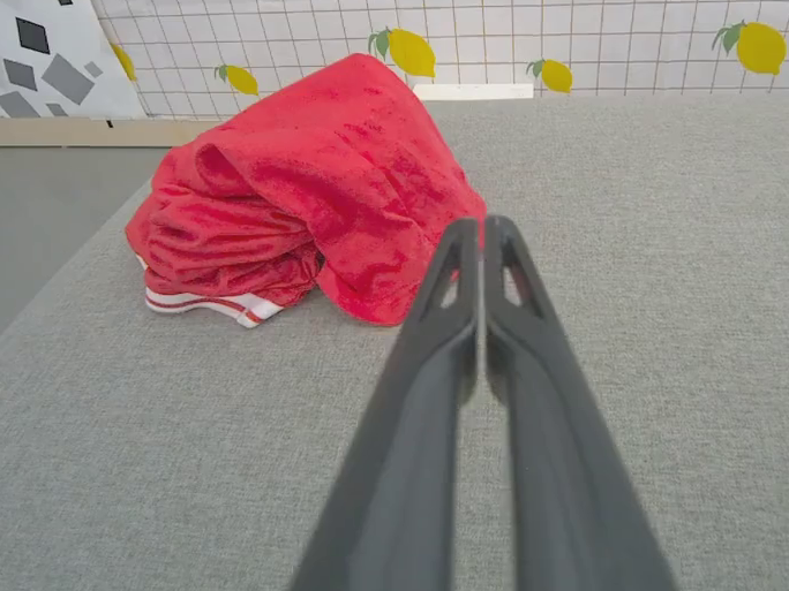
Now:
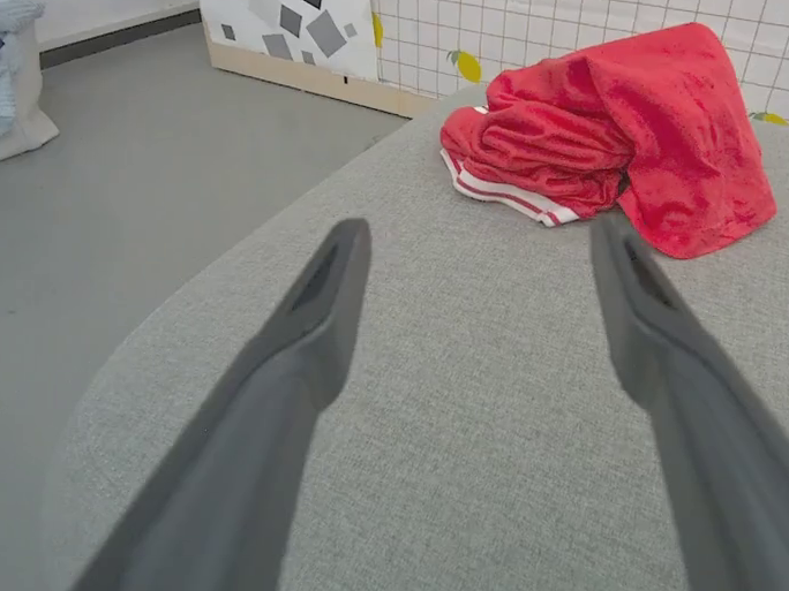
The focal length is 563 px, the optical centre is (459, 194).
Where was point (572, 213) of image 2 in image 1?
[273, 305]
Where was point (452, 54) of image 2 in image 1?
[219, 70]
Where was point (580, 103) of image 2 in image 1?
[233, 190]
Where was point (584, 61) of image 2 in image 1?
[213, 149]
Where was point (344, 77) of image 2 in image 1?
[107, 121]
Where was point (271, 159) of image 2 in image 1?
[42, 241]
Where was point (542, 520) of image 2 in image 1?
out of view
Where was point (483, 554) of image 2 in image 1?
out of view
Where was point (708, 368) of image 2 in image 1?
on the gripper
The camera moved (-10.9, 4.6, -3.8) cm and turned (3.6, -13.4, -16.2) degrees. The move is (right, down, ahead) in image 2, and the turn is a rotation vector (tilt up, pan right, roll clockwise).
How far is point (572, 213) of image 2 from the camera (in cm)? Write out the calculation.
Match in image 1: (273, 305)
Lens distortion: small
With the camera's turn undone = (273, 305) rotated by (-3.6, 13.4, 16.2) degrees = (381, 299)
Parallax in x = 381 - 572 = -191 px
Pixels from centre = 381 - 459 = -78 px
Depth = (focal length · move right - pixels from centre · move ahead) / parallax = (563 · (-10.9) - (-78) · (-3.8)) / (-191) = (-6136.7 - 296.4) / (-191) = -6433.1 / (-191) = 33.7 cm
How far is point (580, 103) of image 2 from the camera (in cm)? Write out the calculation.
Match in image 1: (233, 190)
Lens distortion: small
With the camera's turn undone = (233, 190) rotated by (-3.6, 13.4, 16.2) degrees = (378, 183)
Parallax in x = 378 - 580 = -202 px
Pixels from centre = 378 - 459 = -81 px
Depth = (focal length · move right - pixels from centre · move ahead) / parallax = (563 · (-10.9) - (-81) · (-3.8)) / (-202) = (-6136.7 - 307.8) / (-202) = -6444.5 / (-202) = 31.9 cm
